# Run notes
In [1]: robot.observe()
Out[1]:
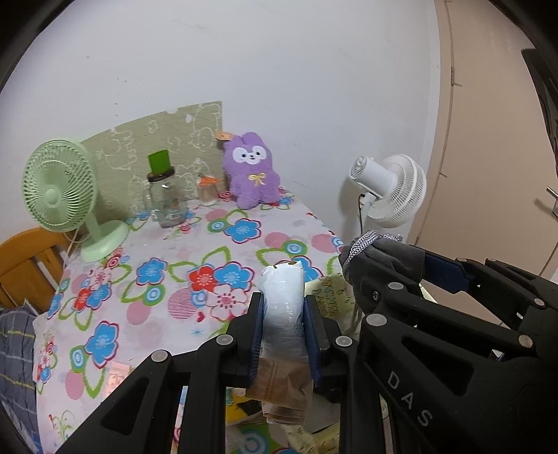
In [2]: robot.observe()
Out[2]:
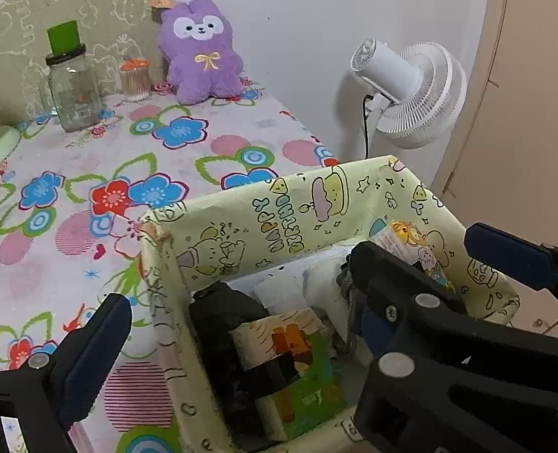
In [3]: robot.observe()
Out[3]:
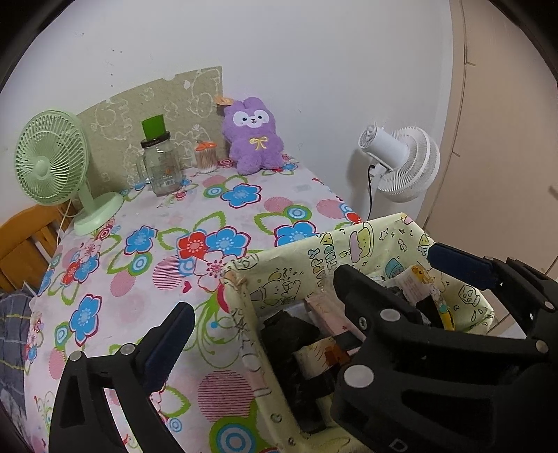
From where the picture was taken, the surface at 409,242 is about 201 mm away.
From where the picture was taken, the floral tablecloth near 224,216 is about 373 mm away.
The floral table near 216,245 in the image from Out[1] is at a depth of 436 mm.
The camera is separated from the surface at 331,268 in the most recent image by 205 mm.
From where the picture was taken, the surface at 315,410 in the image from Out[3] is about 129 mm away.
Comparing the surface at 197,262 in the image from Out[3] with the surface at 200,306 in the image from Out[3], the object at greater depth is the surface at 197,262 in the image from Out[3].
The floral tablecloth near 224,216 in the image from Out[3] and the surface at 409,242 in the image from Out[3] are 298 mm apart.
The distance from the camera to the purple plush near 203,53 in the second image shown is 449 mm.
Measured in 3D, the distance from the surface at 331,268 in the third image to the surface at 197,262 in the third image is 190 mm.
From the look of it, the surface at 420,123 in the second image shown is 598 mm from the camera.
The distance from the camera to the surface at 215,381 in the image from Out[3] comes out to 177 mm.
